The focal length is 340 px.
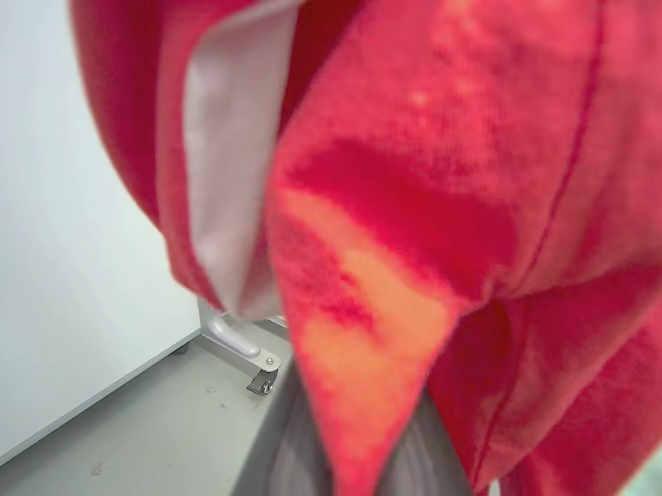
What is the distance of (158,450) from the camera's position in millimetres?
616

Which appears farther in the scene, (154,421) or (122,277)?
(154,421)

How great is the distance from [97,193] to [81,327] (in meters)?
0.23

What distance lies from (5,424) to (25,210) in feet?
1.10

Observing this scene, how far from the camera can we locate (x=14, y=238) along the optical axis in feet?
1.44

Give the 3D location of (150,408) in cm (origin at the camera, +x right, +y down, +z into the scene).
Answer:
(-36.6, 32.7, 68.8)

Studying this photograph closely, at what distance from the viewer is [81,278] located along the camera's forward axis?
0.53 metres

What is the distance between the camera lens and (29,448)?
1.910 feet

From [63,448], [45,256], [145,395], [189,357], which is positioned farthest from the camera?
[189,357]

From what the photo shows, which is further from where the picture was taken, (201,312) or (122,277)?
(201,312)

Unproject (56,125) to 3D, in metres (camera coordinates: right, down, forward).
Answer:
(-0.360, -0.162, 0.439)

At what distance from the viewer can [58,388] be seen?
0.56 meters

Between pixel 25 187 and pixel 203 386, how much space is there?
1.677 feet

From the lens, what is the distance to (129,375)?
2.250 ft

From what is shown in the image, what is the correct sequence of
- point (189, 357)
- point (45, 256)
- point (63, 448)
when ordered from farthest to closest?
point (189, 357) → point (63, 448) → point (45, 256)

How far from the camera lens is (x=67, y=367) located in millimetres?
558

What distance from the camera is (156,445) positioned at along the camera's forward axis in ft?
2.05

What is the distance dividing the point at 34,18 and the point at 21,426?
22.99 inches

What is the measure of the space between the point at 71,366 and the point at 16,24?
1.644 feet

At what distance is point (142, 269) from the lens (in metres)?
0.63

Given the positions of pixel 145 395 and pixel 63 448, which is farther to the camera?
pixel 145 395

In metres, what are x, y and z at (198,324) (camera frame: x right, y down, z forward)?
(-0.312, 0.183, 0.808)

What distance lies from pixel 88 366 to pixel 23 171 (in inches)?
13.77
